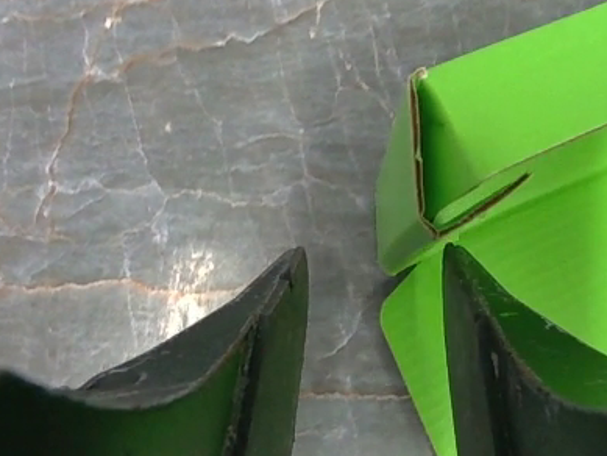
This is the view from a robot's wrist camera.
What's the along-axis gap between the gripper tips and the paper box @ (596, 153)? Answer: Still 1.8 in.
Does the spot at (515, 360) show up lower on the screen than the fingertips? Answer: Yes.
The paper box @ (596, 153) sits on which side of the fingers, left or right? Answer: For the paper box @ (596, 153), it's right.
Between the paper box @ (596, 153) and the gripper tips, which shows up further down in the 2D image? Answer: The gripper tips are further down in the 2D image.
